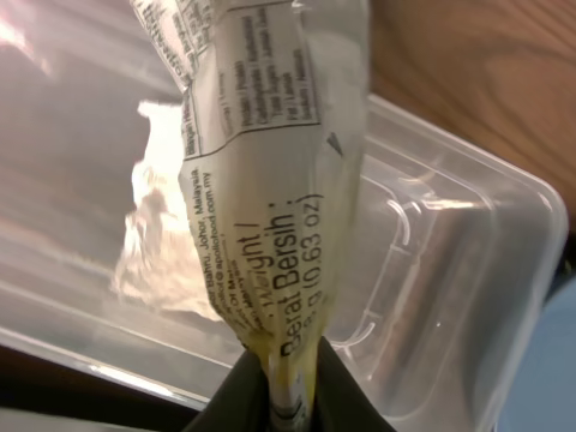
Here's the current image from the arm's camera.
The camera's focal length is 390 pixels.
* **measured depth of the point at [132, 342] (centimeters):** 23
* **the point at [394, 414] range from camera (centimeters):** 26
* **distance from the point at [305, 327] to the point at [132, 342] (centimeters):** 20
